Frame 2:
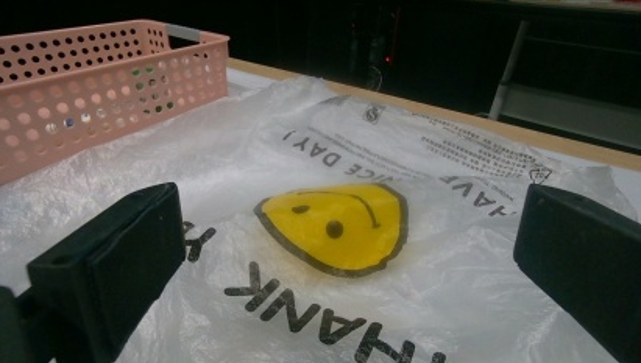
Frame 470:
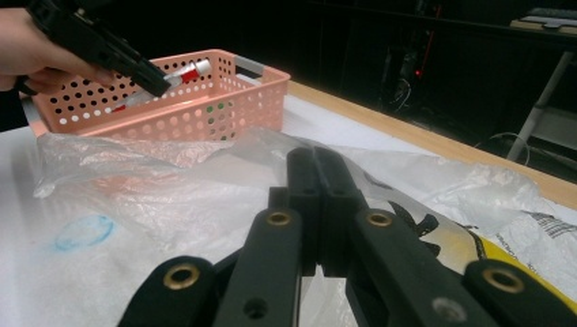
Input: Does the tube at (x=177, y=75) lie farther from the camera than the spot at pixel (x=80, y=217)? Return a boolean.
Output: True
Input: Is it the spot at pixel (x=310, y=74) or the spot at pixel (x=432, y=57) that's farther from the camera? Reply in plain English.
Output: Between the spot at pixel (x=310, y=74) and the spot at pixel (x=432, y=57), the more distant from the lens is the spot at pixel (x=432, y=57).
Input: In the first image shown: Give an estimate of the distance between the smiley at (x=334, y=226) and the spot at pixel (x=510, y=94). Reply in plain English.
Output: In the real scene, the smiley at (x=334, y=226) and the spot at pixel (x=510, y=94) are separated by 155 cm, point to point.
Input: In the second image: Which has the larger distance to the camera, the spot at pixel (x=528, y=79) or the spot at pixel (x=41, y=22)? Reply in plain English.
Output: Of the spot at pixel (x=528, y=79) and the spot at pixel (x=41, y=22), the one with the larger depth is the spot at pixel (x=528, y=79).
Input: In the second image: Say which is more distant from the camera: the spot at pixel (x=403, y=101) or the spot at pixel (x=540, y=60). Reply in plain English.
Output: Between the spot at pixel (x=403, y=101) and the spot at pixel (x=540, y=60), the greater distance from the camera belongs to the spot at pixel (x=403, y=101).
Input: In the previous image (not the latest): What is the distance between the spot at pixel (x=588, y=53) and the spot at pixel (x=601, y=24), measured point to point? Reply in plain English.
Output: The 3D distance between the spot at pixel (x=588, y=53) and the spot at pixel (x=601, y=24) comes to 62 cm.
